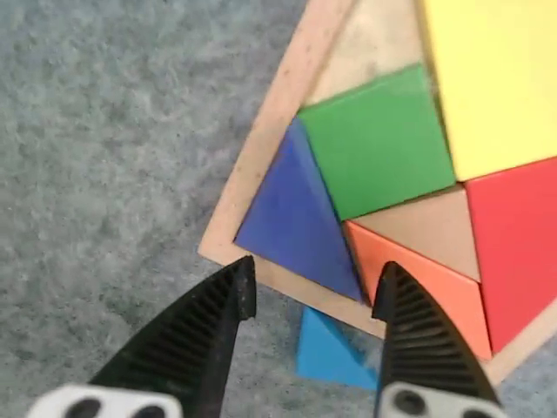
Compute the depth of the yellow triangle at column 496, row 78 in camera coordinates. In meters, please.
In this image, the depth of the yellow triangle at column 496, row 78 is roughly 0.107 meters.
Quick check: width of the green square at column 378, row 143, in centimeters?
A gripper closing on the green square at column 378, row 143 needs an opening of about 3.7 centimeters.
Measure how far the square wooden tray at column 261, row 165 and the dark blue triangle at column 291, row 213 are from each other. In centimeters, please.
The distance separating the square wooden tray at column 261, row 165 and the dark blue triangle at column 291, row 213 is roughly 1.9 centimeters.
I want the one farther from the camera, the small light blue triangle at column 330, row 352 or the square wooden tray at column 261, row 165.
Of the two, the small light blue triangle at column 330, row 352 and the square wooden tray at column 261, row 165, the farther is the small light blue triangle.
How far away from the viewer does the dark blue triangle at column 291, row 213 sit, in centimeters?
From the lens, the dark blue triangle at column 291, row 213 is about 13.0 centimeters away.
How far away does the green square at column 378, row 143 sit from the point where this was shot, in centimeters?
The camera sees the green square at column 378, row 143 at a depth of 11.7 centimeters.
